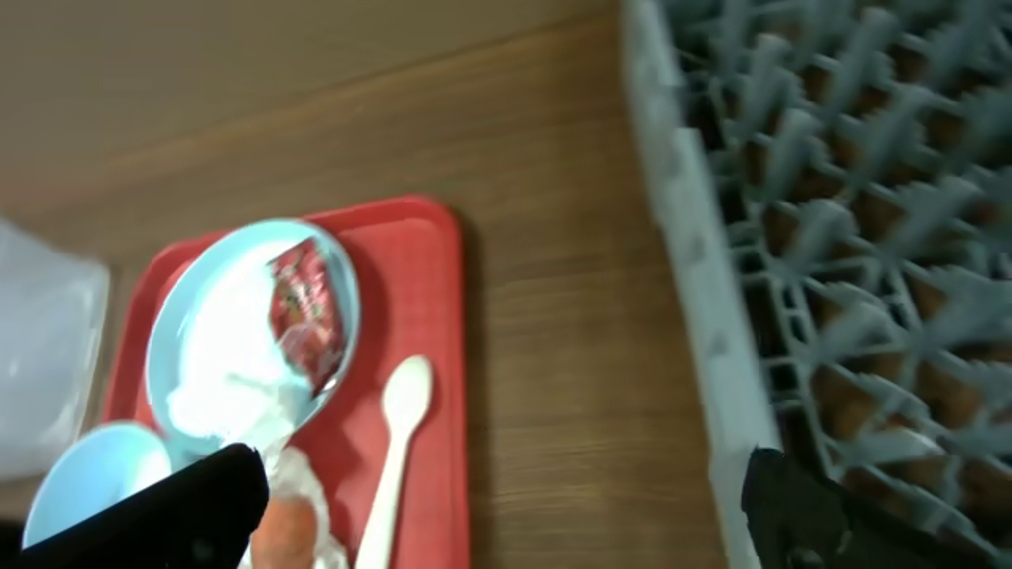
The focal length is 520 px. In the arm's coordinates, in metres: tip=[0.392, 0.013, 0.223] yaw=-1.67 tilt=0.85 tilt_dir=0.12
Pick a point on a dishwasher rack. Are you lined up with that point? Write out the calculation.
Dishwasher rack: pixel (837, 188)
Spot straight below the gripper: (594, 487)
Error right in the picture ≈ 0.161 m
Error up in the picture ≈ 0.174 m
Picture right, in the arm's axes = (cos(yaw), sin(yaw)) = (cos(-1.67), sin(-1.67)) = (-0.099, -0.995)
Picture up, in the arm's axes = (-sin(yaw), cos(yaw)) = (0.995, -0.099)
Move = error right × picture right + error up × picture up = 0.161 × (-0.099, -0.995) + 0.174 × (0.995, -0.099) = (0.157, -0.177) m
Goal = tip + move = (0.392, 0.013) + (0.157, -0.177) = (0.549, -0.164) m
Length of the move = √(0.157² + (-0.177)²) = 0.237 m
Lined up (within 0.02 m)? 0.237 ≥ 0.02, so no
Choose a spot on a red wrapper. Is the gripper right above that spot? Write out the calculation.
Red wrapper: pixel (309, 308)
Spot straight below the gripper: (594, 487)
Error right in the picture ≈ -0.199 m
Error up in the picture ≈ 0.121 m
Picture right, in the arm's axes = (cos(yaw), sin(yaw)) = (cos(-1.67), sin(-1.67)) = (-0.099, -0.995)
Picture up, in the arm's axes = (-sin(yaw), cos(yaw)) = (0.995, -0.099)
Move = error right × picture right + error up × picture up = -0.199 × (-0.099, -0.995) + 0.121 × (0.995, -0.099) = (0.140, 0.186) m
Goal = tip + move = (0.392, 0.013) + (0.140, 0.186) = (0.532, 0.199) m
Length of the move = √(0.140² + 0.186²) = 0.233 m
Lined up (within 0.02 m)? 0.233 ≥ 0.02, so no
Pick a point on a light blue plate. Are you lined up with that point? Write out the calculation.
Light blue plate: pixel (222, 348)
Spot straight below the gripper: (594, 487)
Error right in the picture ≈ -0.286 m
Error up in the picture ≈ 0.101 m
Picture right, in the arm's axes = (cos(yaw), sin(yaw)) = (cos(-1.67), sin(-1.67)) = (-0.099, -0.995)
Picture up, in the arm's axes = (-sin(yaw), cos(yaw)) = (0.995, -0.099)
Move = error right × picture right + error up × picture up = -0.286 × (-0.099, -0.995) + 0.101 × (0.995, -0.099) = (0.129, 0.275) m
Goal = tip + move = (0.392, 0.013) + (0.129, 0.275) = (0.521, 0.288) m
Length of the move = √(0.129² + 0.275²) = 0.304 m
Lined up (within 0.02 m)? 0.304 ≥ 0.02, so no
